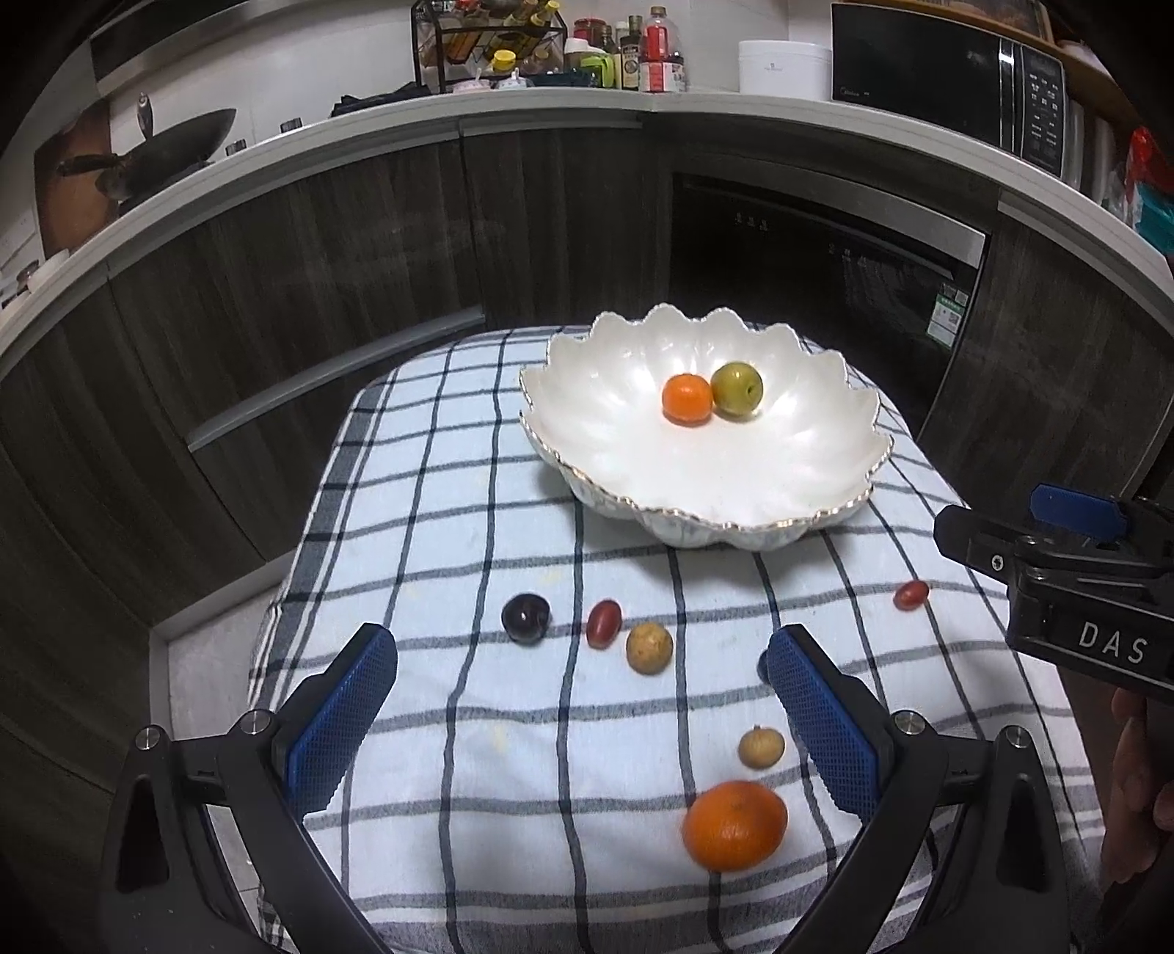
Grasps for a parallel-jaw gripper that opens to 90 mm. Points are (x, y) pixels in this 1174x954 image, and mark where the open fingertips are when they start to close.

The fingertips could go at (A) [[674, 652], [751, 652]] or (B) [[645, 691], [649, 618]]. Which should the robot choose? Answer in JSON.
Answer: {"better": "B", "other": "finger_hits_object"}

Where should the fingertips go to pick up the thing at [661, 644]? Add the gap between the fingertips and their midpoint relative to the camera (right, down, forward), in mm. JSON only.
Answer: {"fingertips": [[606, 645], [690, 660]], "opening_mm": 47, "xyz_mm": [37, 84, 237]}

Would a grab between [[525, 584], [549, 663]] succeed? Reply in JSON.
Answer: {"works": true}

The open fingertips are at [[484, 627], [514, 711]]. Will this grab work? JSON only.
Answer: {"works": false, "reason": "misses"}

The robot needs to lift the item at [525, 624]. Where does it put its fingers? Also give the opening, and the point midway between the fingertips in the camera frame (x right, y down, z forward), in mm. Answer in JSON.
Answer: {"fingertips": [[488, 633], [568, 613]], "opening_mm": 48, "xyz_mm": [-31, 72, 253]}

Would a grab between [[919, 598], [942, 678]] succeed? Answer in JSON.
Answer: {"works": false, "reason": "finger_hits_object"}

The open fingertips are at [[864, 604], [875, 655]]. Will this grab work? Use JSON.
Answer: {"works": false, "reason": "misses"}

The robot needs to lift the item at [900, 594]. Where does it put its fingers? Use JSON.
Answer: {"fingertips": [[900, 579], [916, 625]]}

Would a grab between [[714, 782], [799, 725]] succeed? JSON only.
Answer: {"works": true}

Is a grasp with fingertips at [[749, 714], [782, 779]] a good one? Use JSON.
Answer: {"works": true}

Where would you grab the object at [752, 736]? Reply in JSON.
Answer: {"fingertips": [[732, 720], [783, 782]]}

